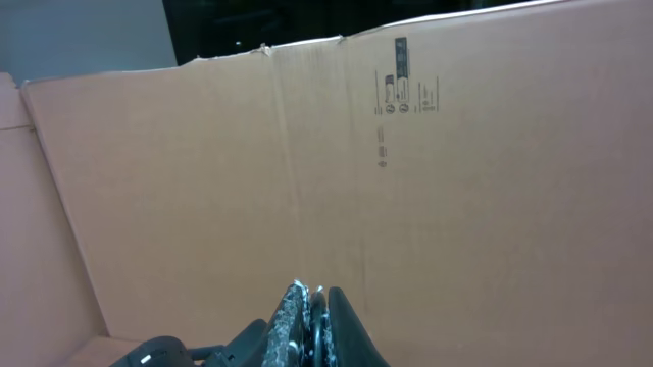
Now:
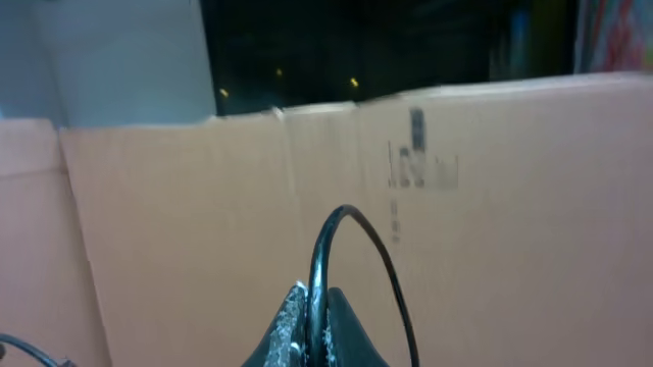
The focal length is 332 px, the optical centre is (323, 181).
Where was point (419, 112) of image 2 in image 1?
[403, 38]
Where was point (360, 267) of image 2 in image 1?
[351, 195]
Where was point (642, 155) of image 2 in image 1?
[596, 66]
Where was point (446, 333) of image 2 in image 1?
[430, 247]
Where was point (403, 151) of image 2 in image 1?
[388, 78]
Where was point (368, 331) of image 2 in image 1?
[360, 255]
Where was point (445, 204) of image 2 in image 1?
[428, 126]
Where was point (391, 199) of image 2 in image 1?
[378, 126]
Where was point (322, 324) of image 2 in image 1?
on the gripper
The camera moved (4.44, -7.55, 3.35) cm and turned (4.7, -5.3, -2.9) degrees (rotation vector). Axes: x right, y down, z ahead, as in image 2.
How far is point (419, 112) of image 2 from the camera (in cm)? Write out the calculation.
Same point in image 1: (403, 38)
Lens distortion: small
Corrected for the turn = (403, 38) rotated by (-4.7, 5.3, 2.9) degrees = (440, 71)
Parallax in y = 71 - 112 = -41 px
Pixels from centre = 71 - 181 = -110 px
Depth = (focal length * move down - pixels from centre * move ahead) / parallax = (332 * (-7.55) - (-110) * 3.35) / (-41) = (-2506.6 - (-368.5)) / (-41) = -2138.1 / (-41) = 52.1 cm
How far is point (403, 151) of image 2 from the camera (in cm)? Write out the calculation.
Same point in image 1: (388, 78)
Lens distortion: small
Corrected for the turn = (388, 78) rotated by (-4.7, 5.3, 2.9) degrees = (423, 109)
Parallax in y = 109 - 151 = -42 px
Pixels from centre = 109 - 181 = -72 px
Depth = (focal length * move down - pixels from centre * move ahead) / parallax = (332 * (-7.55) - (-72) * 3.35) / (-42) = (-2506.6 - (-241.2)) / (-42) = -2265.4 / (-42) = 53.9 cm
